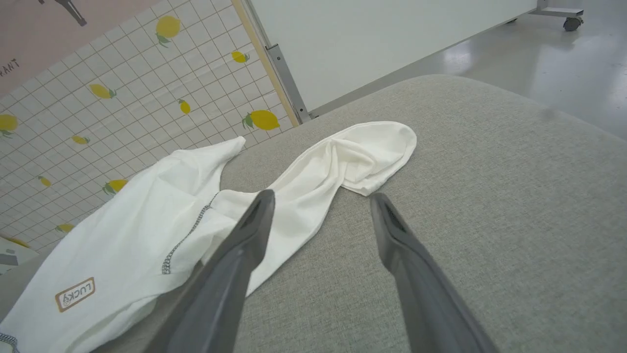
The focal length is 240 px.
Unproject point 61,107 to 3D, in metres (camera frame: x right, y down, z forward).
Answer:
(-0.757, -0.202, 0.692)

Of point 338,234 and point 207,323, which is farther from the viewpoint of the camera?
point 338,234

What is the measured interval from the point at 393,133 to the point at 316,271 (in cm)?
15.5

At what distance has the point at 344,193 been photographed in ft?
0.768

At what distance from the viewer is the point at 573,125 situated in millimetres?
228

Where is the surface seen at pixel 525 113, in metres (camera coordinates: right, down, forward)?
(0.231, -0.067, 0.256)

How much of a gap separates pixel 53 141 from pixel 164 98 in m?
0.399

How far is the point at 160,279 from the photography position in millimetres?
211

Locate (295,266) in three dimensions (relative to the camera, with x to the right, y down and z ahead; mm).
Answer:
(-14, 73, 192)

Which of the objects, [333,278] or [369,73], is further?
[369,73]

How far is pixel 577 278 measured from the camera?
134 millimetres

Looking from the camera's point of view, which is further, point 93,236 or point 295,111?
point 295,111

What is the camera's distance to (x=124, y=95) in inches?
28.13

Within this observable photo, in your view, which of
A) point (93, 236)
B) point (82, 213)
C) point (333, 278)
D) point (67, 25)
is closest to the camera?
point (333, 278)

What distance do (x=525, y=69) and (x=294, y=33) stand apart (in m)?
0.880

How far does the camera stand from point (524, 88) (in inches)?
32.05

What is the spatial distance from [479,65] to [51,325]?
1.387 meters

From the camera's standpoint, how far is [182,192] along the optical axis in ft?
0.970

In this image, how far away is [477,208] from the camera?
0.185 metres

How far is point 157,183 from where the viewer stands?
11.80 inches

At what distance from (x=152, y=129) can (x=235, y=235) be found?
35.00 inches

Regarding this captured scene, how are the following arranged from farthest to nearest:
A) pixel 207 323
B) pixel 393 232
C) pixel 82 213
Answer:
pixel 82 213 > pixel 393 232 > pixel 207 323

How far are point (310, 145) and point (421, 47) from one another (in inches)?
37.41
